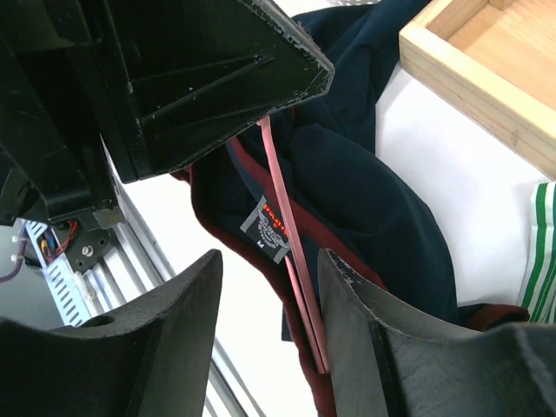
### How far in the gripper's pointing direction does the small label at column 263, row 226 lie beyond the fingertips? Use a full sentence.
The approach depth from the fingertips to the small label at column 263, row 226 is about 8 cm.

